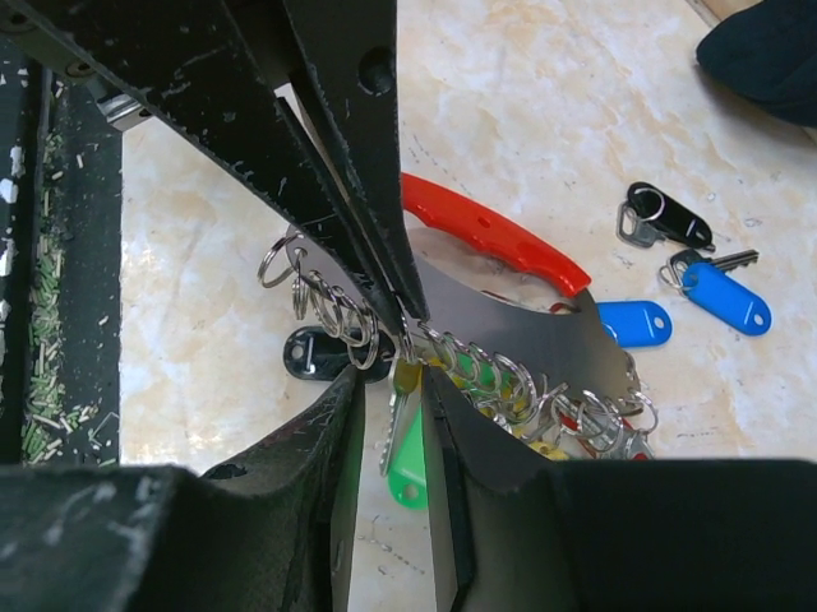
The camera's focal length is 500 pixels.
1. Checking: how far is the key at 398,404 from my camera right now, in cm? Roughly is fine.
20
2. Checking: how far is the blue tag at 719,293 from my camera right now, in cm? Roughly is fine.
24
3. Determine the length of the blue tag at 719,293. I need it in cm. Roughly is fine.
5
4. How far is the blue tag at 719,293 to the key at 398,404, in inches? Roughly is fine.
6
